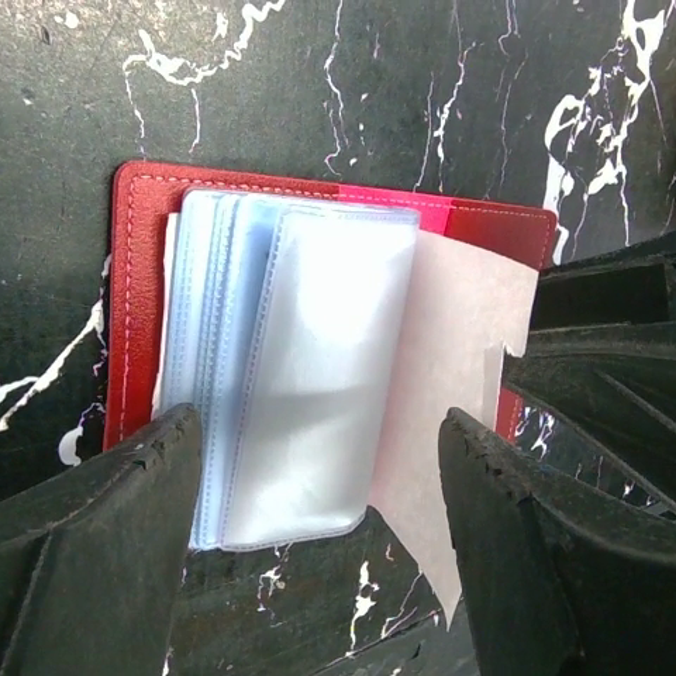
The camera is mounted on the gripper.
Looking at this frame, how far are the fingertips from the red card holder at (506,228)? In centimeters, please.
10.1 cm away.

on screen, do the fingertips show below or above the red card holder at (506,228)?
The fingertips appear below the red card holder at (506,228) in the frame.

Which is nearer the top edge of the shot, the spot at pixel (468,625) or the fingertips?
The fingertips are nearer the top of the shot than the spot at pixel (468,625).

